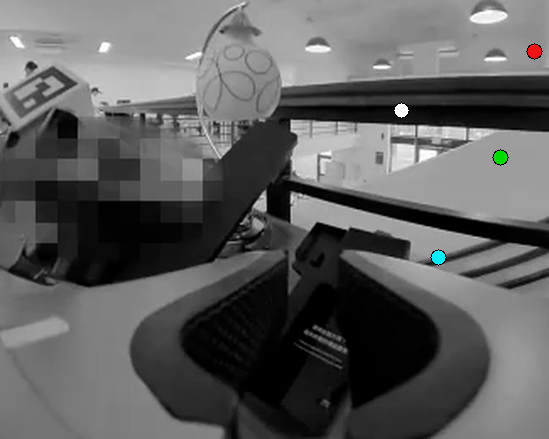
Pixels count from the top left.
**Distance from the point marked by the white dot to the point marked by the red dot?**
7.58 meters

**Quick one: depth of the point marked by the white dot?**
0.39 meters

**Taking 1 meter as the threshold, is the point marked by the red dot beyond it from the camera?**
Yes

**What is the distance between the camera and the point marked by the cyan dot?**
1.75 meters

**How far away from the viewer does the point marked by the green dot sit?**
1.32 meters

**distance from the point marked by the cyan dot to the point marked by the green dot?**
0.86 meters

